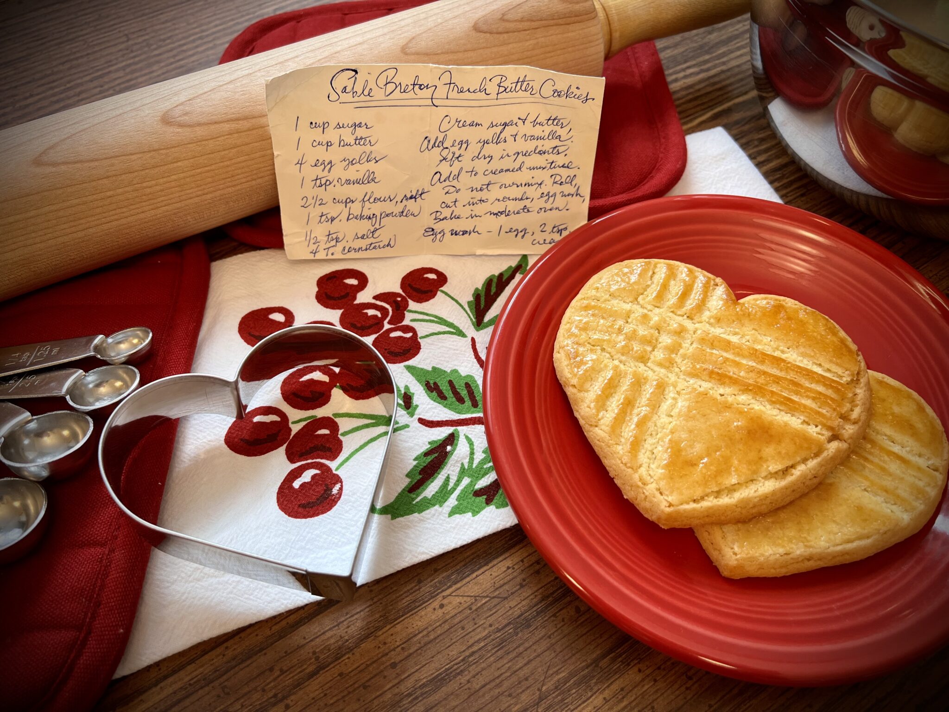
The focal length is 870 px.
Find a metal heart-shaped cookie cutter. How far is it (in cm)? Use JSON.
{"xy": [235, 406], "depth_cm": 29.2}
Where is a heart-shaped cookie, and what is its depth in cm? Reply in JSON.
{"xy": [707, 391], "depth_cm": 25.7}
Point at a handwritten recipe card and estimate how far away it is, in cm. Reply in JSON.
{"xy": [432, 159], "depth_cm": 32.4}
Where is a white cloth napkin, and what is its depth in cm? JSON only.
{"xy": [258, 479], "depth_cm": 27.9}
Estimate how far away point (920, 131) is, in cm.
27.3
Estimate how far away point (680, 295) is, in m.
0.279
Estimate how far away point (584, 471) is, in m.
0.265
